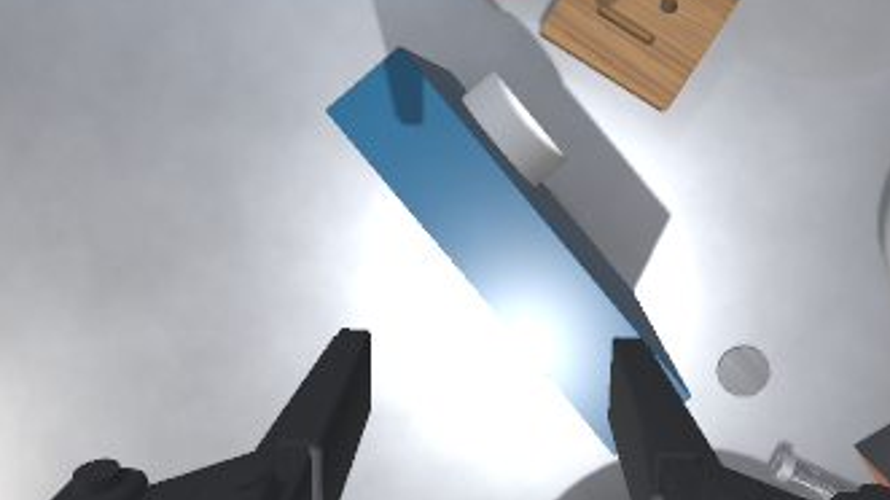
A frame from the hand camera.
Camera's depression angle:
78 degrees
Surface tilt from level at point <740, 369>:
0 degrees
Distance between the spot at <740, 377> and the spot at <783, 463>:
4.1 centimeters
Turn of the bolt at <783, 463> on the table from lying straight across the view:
25 degrees
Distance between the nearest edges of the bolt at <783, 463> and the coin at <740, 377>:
2.7 centimeters
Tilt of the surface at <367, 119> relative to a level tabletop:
0 degrees
